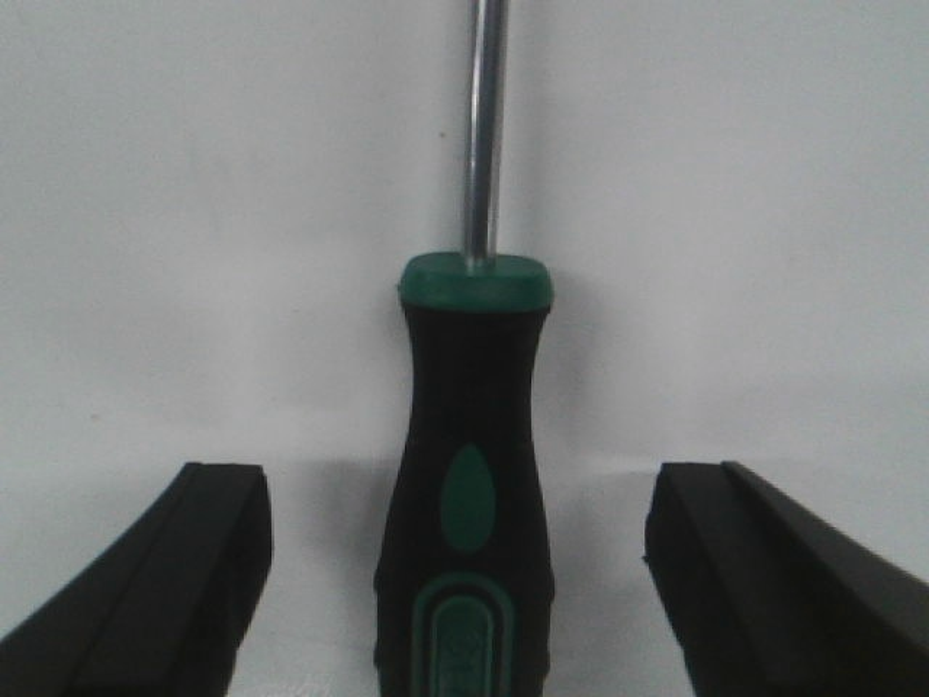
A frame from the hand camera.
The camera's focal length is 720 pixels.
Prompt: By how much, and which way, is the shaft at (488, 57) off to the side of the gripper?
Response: Right 5 mm

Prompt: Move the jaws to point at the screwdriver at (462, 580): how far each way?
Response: Left 0 mm, down 10 mm

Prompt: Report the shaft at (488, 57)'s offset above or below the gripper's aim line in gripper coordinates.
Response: Up 70 mm

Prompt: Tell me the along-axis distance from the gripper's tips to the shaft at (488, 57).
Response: Roughly 33 mm

